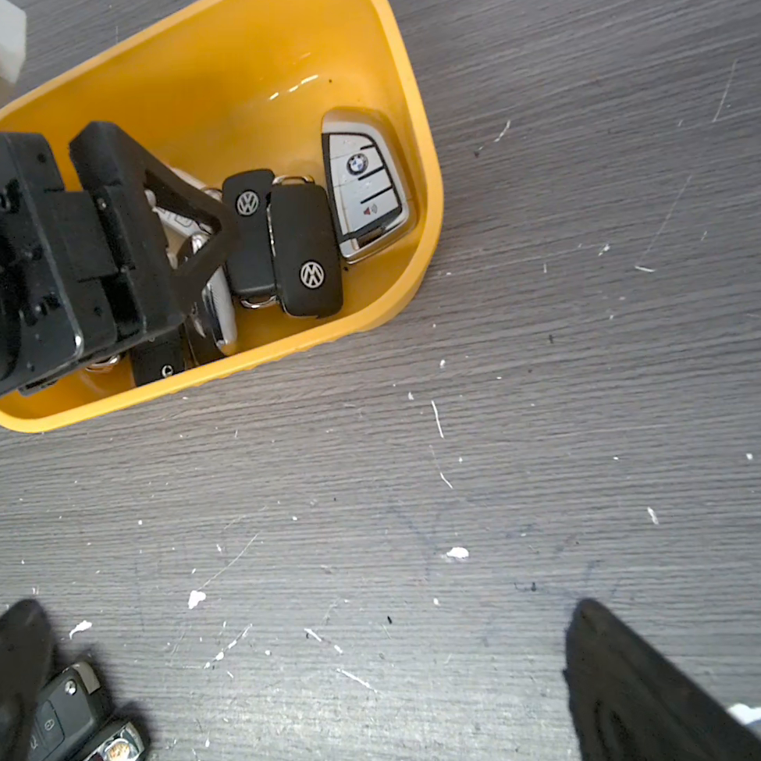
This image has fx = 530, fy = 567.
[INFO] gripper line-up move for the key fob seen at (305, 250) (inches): left 0.4, up 0.1
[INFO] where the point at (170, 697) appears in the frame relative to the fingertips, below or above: below
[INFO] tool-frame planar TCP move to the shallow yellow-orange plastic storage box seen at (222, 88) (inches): left 2.3, up 2.6
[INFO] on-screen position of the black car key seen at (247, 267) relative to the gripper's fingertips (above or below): above
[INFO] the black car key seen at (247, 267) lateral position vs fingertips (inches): left 1.5
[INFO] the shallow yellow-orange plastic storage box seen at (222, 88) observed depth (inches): 11.3
